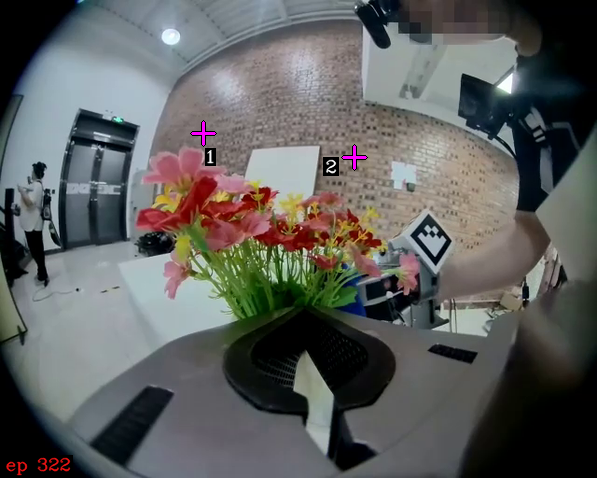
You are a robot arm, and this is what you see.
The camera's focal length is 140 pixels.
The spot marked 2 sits 1.4 metres from the camera.
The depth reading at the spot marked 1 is 1.9 metres.
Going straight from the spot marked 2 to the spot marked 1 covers 2.6 metres.
